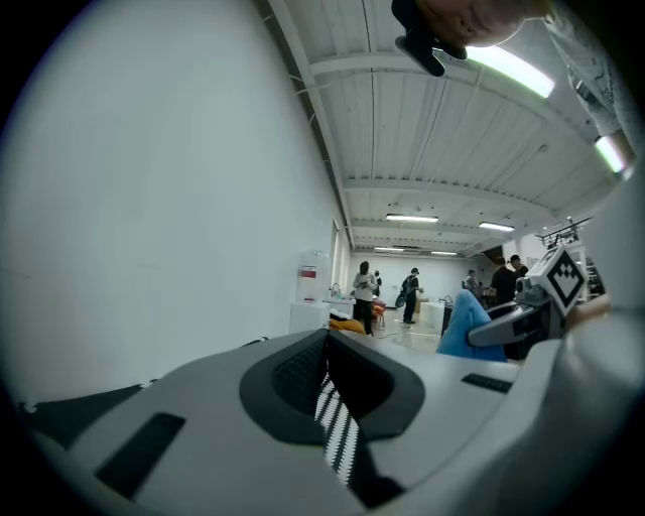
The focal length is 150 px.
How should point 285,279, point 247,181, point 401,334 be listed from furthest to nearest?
point 401,334
point 285,279
point 247,181

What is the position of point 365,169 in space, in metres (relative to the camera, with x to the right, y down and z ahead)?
(0.639, -1.525, 2.287)

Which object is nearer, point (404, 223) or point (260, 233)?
point (260, 233)

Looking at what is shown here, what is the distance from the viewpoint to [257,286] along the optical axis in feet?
2.746

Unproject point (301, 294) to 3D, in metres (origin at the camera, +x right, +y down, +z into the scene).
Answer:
(-0.226, 0.305, 1.337)

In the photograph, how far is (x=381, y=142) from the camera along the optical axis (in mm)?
1696

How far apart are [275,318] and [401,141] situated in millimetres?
2511

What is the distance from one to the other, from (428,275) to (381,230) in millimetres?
2208

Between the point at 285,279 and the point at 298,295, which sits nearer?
the point at 285,279

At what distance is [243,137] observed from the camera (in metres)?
0.594

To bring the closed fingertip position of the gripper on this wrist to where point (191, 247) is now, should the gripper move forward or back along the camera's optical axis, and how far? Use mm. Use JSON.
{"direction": "forward", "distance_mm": 332}

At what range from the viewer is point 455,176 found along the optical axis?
1.975 m

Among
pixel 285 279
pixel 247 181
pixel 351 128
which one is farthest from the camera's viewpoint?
pixel 351 128

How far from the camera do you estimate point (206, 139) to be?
0.409 meters

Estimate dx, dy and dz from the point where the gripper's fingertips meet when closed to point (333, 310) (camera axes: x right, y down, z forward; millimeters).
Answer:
(72, 610, 1848)

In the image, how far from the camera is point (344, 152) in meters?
1.959

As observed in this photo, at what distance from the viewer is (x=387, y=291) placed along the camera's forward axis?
15.603 ft

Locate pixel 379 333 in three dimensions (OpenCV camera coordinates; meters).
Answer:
(1.166, 1.612, 3.115)

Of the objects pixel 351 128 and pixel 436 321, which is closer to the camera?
pixel 351 128

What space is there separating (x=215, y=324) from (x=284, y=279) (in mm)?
655

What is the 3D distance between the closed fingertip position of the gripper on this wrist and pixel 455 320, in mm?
187

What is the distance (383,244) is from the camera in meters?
4.642

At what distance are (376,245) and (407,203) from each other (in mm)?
1788

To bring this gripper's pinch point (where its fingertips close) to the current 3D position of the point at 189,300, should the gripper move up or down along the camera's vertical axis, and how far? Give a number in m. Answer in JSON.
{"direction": "down", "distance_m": 0.091}

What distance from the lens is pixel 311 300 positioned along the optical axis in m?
1.307

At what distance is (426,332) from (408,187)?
10.820 feet

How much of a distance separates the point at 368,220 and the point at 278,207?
11.835 ft
